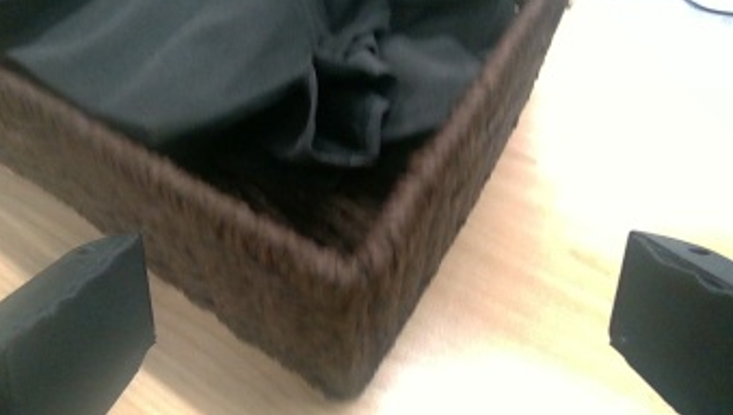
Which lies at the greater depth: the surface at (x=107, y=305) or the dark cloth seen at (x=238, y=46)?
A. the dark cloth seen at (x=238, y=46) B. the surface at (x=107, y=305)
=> A
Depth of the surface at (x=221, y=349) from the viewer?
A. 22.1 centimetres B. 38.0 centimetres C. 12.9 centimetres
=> A
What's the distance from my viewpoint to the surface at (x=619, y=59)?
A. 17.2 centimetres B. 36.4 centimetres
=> B
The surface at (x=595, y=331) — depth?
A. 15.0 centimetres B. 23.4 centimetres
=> B
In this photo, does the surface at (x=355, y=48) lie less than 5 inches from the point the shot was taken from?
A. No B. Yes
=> A
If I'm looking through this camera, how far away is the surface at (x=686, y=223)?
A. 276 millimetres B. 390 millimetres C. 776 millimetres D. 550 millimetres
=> A
